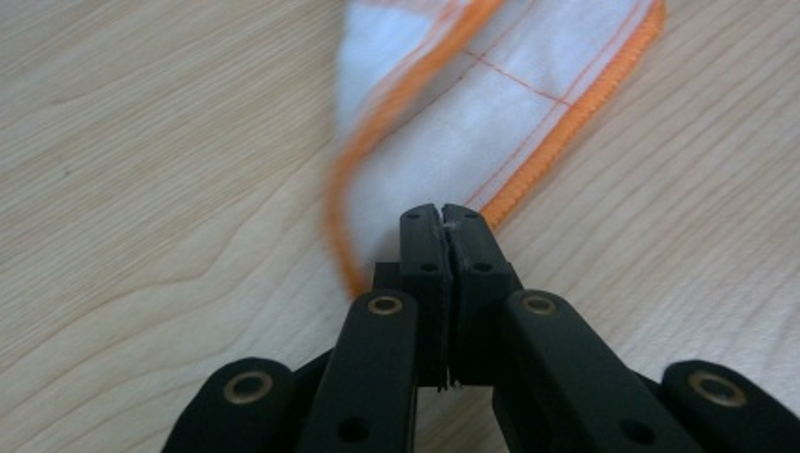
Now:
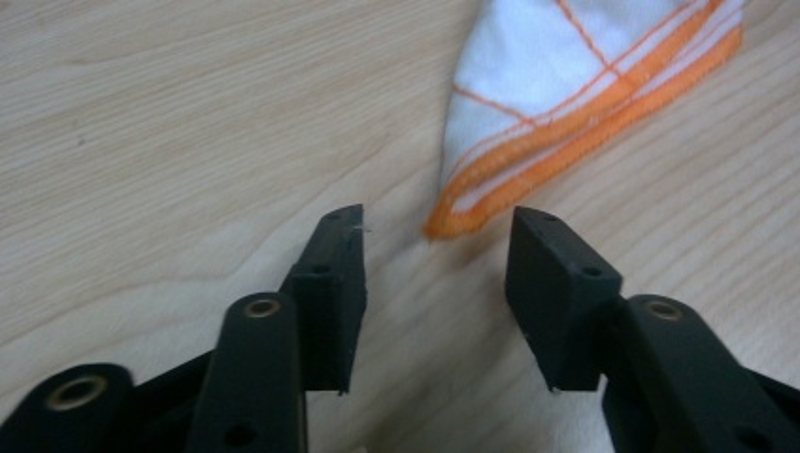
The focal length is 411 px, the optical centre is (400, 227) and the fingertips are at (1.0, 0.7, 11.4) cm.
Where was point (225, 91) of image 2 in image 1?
[187, 106]
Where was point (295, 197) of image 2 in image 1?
[257, 194]
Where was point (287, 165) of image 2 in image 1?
[248, 165]
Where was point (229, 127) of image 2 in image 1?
[193, 139]
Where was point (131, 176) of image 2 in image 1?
[112, 197]
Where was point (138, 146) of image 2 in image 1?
[116, 169]
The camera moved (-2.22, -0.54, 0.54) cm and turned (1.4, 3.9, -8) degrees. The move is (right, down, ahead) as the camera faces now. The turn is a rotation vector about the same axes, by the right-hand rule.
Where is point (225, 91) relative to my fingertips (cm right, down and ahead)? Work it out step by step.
Same point in image 1: (187, 106)
Lens distortion: small
Corrected for the turn = (187, 106) rotated by (-1.4, -3.9, 8) degrees = (171, 81)
Shift in x = 171 - 225 = -54 px
Pixels from centre = 171 - 400 = -229 px
Depth = (focal length × move right - pixels from centre × move ahead) / shift = (411 × (-2.22) - (-229) × 0.54) / (-54) = (-912.42 - (-123.66)) / (-54) = -788.76 / (-54) = 14.6 cm
Right of the camera = (x - centre x) × depth / focal length = (225 - 400) × 14.6 / 411 = -6.2 cm
Down from the camera = (y - centre y) × depth / focal length = (91 - 227) × 14.6 / 411 = -4.8 cm
Offset = (right, down, depth) - fingertips = (-6.2, -4.8, 14.6) - (1.0, 0.7, 11.4) = (-7.2, -5.5, 3.2) cm
Between the fingers? no
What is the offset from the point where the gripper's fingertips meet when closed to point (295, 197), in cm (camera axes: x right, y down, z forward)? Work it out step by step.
Same point in image 1: (257, 194)
Lens distortion: small
Corrected for the turn = (257, 194) rotated by (-1.4, -3.9, 8) degrees = (231, 181)
Shift in x = 231 - 295 = -64 px
Pixels from centre = 231 - 400 = -169 px
Depth = (focal length × move right - pixels from centre × move ahead) / shift = (411 × (-2.22) - (-169) × 0.54) / (-64) = (-912.42 - (-91.26)) / (-64) = -821.16 / (-64) = 12.8 cm
Right of the camera = (x - centre x) × depth / focal length = (295 - 400) × 12.8 / 411 = -3.3 cm
Down from the camera = (y - centre y) × depth / focal length = (197 - 227) × 12.8 / 411 = -0.9 cm
Offset = (right, down, depth) - fingertips = (-3.3, -0.9, 12.8) - (1.0, 0.7, 11.4) = (-4.3, -1.6, 1.4) cm
Between the fingers? no
